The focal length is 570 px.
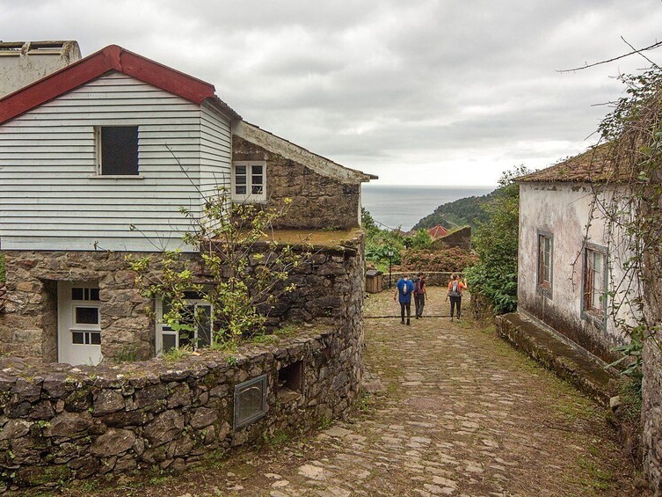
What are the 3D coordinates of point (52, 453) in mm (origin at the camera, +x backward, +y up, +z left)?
(-5112, -1854, 2523)

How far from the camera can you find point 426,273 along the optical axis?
27.3m

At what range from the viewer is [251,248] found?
8985mm

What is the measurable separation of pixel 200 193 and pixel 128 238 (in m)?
1.48

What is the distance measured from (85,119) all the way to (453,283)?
12.3 meters

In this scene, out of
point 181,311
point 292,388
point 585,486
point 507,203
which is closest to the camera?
point 585,486

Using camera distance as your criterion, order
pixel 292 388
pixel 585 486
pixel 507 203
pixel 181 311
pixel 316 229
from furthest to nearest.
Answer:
pixel 507 203 > pixel 316 229 > pixel 181 311 > pixel 292 388 > pixel 585 486

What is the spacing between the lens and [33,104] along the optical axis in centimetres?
959

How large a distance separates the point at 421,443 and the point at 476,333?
9418 mm

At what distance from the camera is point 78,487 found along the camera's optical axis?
517 centimetres

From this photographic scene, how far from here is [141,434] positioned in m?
5.46

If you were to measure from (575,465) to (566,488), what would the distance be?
2.53 feet

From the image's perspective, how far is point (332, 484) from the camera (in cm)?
585

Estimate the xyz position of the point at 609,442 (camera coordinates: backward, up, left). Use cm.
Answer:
(-763, -258, -369)

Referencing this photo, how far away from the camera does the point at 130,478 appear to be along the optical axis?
5.40 m

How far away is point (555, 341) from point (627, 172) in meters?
6.98

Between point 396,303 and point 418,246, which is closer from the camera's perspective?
point 396,303

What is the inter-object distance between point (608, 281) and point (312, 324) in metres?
5.44

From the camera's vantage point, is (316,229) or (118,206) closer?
(118,206)

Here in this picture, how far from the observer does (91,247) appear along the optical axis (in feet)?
32.0

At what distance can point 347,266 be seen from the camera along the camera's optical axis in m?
8.73

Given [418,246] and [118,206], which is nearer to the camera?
[118,206]

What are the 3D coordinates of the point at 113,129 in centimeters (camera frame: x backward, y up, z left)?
(-987, 207, 379)
